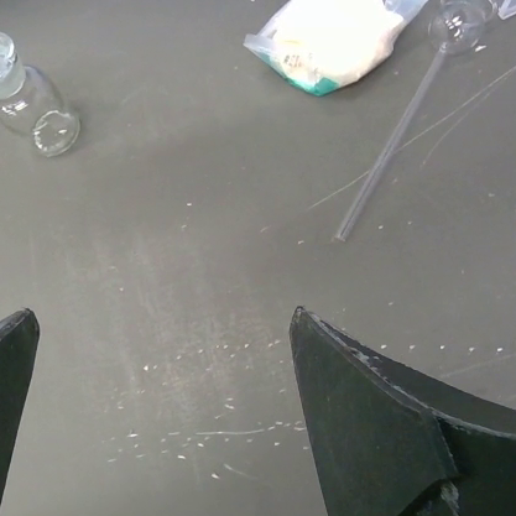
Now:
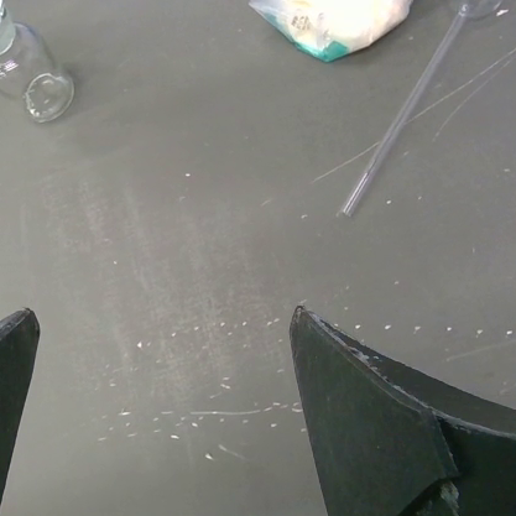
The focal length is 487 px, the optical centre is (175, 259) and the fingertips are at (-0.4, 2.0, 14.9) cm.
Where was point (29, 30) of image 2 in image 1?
[37, 72]
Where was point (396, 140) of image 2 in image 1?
[386, 168]
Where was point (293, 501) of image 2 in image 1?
out of view
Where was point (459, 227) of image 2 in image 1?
[448, 249]
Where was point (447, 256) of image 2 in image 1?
[438, 277]
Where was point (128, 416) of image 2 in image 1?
[135, 438]
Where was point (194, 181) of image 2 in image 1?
[195, 210]
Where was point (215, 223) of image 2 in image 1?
[217, 249]
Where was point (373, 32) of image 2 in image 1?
[360, 69]
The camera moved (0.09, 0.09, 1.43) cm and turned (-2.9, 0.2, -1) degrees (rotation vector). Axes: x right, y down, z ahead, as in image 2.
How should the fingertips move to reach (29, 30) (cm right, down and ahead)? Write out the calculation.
Match in image 1: (37, 72)
Lens distortion: small, but the parallax is too slight for a reliable depth
Estimated depth ≈ 30.3 cm
Right of the camera ≈ -9.2 cm
Down from the camera ≈ -14.4 cm
From the fingertips = (right, down, depth) − fingertips = (-9.2, -14.4, 30.3) − (-0.4, 2.0, 14.9) = (-8.8, -16.4, 15.4) cm
Between the fingers? no
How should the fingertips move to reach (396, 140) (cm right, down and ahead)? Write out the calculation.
Match in image 1: (386, 168)
Lens distortion: small
With the camera's turn undone = (386, 168) rotated by (2.9, -0.2, 1) degrees = (388, 146)
Disparity in x = 388 − 396 = -8 px, too small to triangulate
Estimated depth ≈ 28.5 cm
Right of the camera ≈ 13.1 cm
Down from the camera ≈ -7.0 cm
From the fingertips = (right, down, depth) − fingertips = (13.1, -7.0, 28.5) − (-0.4, 2.0, 14.9) = (13.5, -9.0, 13.6) cm
Between the fingers? no
